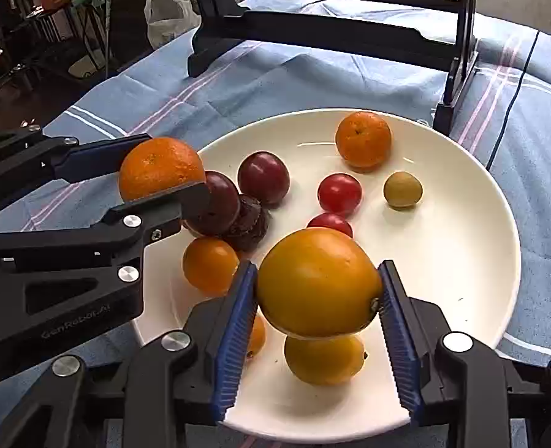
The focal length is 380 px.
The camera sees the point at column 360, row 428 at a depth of 15.5 cm.
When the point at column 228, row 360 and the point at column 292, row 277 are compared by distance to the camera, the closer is the point at column 228, row 360.
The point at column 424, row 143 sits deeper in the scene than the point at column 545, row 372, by 20.8 cm.
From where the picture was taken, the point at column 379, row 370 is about 19.4 cm away.
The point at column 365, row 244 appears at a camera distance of 25.3 cm.
